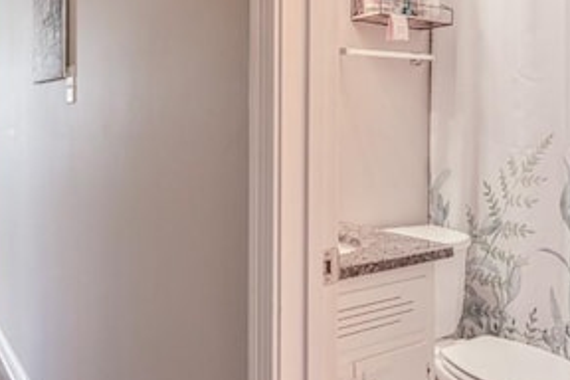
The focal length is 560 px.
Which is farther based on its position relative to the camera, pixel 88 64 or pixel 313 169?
pixel 88 64

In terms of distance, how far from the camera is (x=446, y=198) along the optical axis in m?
2.30

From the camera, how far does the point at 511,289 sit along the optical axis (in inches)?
89.0

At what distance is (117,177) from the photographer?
1386 mm

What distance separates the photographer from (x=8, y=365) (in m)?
2.53

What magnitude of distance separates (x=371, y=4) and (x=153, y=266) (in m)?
1.18

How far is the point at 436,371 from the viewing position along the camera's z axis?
1.91 m

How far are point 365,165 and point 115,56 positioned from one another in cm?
105

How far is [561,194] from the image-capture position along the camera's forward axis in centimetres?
213

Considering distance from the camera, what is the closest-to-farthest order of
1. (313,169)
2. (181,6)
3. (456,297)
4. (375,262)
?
(313,169) → (181,6) → (375,262) → (456,297)

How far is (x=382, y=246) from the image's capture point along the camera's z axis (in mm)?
1573

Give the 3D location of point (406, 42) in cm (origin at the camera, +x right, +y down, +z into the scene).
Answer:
(45, -57, 217)

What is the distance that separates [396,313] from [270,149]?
0.81 metres

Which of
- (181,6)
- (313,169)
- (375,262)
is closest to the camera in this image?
(313,169)

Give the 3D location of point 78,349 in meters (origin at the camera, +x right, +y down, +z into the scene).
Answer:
(-0.65, 0.50, 1.72)

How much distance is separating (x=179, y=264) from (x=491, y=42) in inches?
63.6

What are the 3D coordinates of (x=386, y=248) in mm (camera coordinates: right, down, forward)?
(255, 147, 1549)

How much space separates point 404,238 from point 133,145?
0.86 m

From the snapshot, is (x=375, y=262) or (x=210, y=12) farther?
(x=375, y=262)

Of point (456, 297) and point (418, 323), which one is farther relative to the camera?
point (456, 297)

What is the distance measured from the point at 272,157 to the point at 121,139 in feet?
2.09

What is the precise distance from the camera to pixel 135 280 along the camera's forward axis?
133cm

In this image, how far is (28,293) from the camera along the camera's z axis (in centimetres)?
223
